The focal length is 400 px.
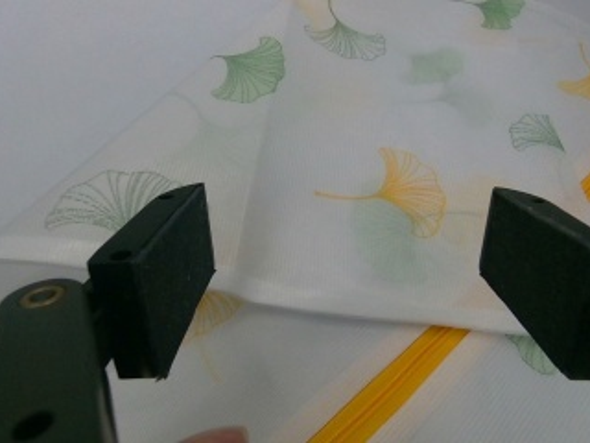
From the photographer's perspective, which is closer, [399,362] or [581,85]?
[399,362]

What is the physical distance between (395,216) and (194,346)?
10.1cm

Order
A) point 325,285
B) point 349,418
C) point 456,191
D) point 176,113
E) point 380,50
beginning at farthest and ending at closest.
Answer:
point 380,50 → point 176,113 → point 456,191 → point 325,285 → point 349,418

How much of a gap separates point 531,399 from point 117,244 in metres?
0.145

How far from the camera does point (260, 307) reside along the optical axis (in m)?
0.160

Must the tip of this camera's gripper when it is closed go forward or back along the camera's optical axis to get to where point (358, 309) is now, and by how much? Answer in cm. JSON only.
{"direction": "forward", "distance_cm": 4.8}

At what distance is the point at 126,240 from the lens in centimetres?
7.9

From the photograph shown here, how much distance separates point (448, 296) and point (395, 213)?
0.148ft

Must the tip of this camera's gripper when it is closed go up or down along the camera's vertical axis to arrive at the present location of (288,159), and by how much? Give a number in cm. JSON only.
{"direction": "up", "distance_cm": 2.7}

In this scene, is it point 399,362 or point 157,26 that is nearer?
point 399,362

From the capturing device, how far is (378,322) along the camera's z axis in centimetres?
15.4

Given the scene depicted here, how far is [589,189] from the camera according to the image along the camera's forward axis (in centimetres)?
19.3

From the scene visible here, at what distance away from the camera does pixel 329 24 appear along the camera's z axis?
0.934 ft

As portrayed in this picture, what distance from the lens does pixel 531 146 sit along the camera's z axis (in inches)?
8.26

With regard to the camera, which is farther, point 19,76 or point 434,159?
point 19,76

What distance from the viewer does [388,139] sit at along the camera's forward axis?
21.2 centimetres

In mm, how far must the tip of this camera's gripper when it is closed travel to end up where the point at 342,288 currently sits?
63

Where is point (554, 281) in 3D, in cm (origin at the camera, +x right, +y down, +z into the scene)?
(5.3, 1.2, 7.8)

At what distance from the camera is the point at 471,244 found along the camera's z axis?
6.79 inches

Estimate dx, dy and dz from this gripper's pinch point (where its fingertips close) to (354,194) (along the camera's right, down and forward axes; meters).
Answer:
(0.017, -0.008, 0.082)

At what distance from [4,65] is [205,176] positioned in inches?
6.55

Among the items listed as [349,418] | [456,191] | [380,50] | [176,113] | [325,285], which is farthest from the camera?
[380,50]

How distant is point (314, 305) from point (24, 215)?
13.7 cm

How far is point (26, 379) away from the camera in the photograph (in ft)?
0.186

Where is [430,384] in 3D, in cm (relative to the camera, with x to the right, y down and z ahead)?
(4.9, 5.9, 14.0)

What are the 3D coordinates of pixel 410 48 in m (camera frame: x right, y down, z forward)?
(0.078, -0.117, 0.266)

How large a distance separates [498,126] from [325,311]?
15.1 centimetres
